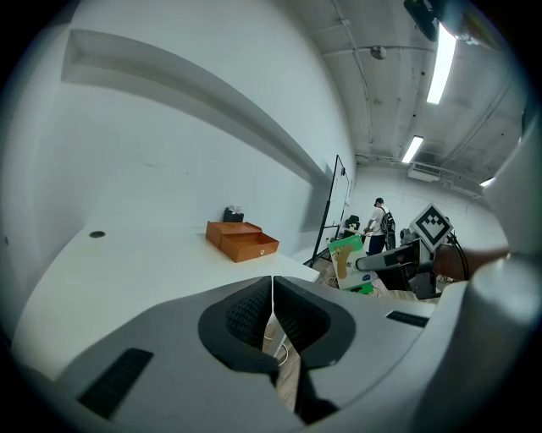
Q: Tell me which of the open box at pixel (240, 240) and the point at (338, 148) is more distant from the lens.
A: The point at (338, 148).
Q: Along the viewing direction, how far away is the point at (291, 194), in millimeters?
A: 1641 millimetres.
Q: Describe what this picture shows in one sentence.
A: A wide-angle view past a gripper's dark fingers shows a white table with an orange-brown box on it against a white wall, with a person and some equipment further back in a room with ceiling lights.
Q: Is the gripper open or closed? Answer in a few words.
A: Closed or nearly closed
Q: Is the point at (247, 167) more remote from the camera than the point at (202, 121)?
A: Yes.
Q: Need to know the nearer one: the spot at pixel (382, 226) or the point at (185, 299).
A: The point at (185, 299).
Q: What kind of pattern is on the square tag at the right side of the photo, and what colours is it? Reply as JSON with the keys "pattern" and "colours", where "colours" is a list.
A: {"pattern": "blocky square marker code", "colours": ["black", "white"]}
